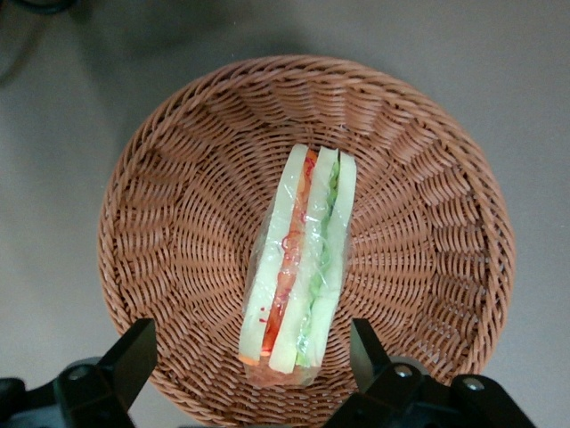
> If I'm looking through this camera, how far away is the sandwich at (301, 258)?
Roughly 20.1 cm.
> If I'm looking through this camera, how far away is the reddish-brown wicker basket at (177, 215)?
Roughly 30.0 cm.
> If I'm looking through this camera, how far away is the spot at pixel (143, 38)?
Roughly 28.4 cm.
